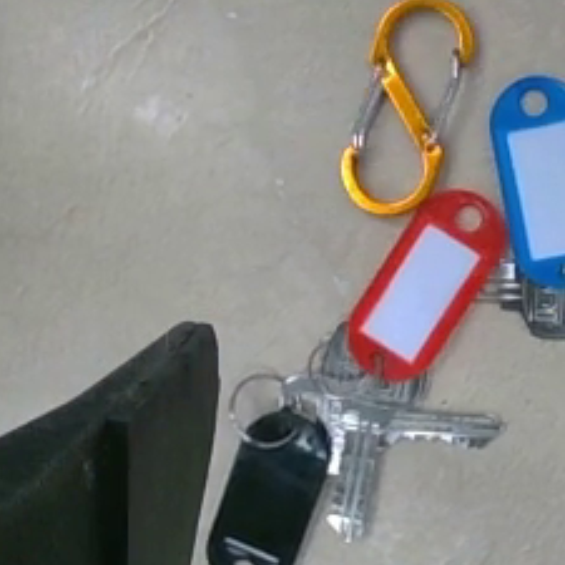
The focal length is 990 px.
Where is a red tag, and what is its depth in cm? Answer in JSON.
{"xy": [448, 252], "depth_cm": 22.9}
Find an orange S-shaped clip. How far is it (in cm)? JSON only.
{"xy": [392, 89], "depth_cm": 22.7}
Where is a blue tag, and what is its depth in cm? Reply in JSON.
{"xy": [536, 116], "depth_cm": 22.7}
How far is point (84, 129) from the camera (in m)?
0.24
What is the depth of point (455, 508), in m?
0.24
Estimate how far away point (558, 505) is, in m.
0.23
